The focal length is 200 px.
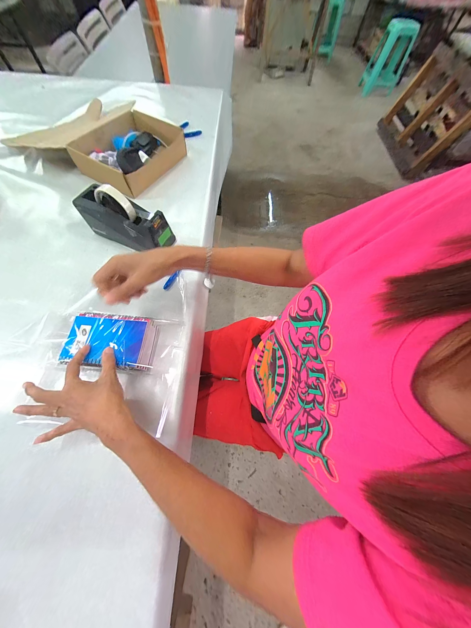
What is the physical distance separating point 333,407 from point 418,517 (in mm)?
84

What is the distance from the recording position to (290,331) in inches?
10.86

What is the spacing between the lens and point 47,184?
56.7 cm

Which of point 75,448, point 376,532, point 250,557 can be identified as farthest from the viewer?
point 75,448

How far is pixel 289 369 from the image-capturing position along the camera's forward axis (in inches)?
10.70

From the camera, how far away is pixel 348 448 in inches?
7.00

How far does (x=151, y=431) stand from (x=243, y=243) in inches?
52.74

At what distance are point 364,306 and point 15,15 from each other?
2.664 m

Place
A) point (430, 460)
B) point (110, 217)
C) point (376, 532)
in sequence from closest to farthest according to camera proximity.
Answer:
point (430, 460) → point (376, 532) → point (110, 217)

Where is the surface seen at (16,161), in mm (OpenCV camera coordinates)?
(-630, -440, 569)

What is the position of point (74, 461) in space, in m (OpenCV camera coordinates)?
(-0.261, 0.239, 0.320)

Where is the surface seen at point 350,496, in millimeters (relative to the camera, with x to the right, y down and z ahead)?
(102, 161, 175)

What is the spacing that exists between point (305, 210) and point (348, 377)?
168.7 centimetres

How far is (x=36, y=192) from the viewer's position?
55.5cm

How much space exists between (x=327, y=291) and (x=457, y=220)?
112mm

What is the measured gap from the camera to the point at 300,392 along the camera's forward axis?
0.247 metres

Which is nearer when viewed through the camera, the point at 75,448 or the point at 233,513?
the point at 233,513

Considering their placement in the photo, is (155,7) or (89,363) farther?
(155,7)

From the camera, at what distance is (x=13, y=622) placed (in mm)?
240

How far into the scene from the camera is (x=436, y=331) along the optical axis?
5.31 inches

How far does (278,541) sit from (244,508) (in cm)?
4.6

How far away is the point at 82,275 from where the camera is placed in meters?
0.466
